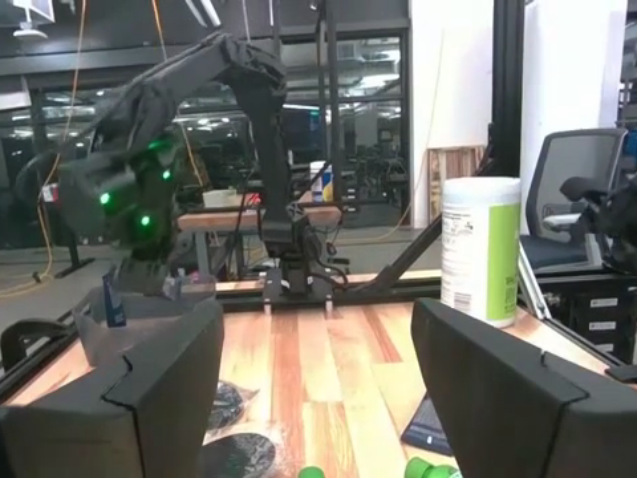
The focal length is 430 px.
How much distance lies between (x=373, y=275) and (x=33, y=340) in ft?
1.963

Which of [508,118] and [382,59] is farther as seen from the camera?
[382,59]

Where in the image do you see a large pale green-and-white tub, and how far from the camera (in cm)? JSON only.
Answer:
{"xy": [481, 246], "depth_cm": 61.9}

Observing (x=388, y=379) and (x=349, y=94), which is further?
(x=349, y=94)

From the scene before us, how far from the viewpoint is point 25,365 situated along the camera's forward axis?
55.3cm

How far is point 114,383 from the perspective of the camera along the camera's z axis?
6.1cm

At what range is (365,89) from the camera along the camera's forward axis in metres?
3.806

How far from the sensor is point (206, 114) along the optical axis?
364.2 cm

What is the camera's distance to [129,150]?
432 millimetres

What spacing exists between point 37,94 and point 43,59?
344mm

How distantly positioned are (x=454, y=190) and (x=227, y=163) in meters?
3.283

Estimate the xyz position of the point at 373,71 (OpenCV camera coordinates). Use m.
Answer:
(0.470, -1.454, 3.778)

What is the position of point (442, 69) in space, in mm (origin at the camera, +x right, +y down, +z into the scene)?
(1009, -1387, 3612)

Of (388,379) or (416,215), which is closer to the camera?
(388,379)

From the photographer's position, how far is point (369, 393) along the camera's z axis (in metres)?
0.486

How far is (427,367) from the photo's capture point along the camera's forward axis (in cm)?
9.9

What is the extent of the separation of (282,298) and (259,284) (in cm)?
11.4

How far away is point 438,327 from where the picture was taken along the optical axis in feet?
0.307
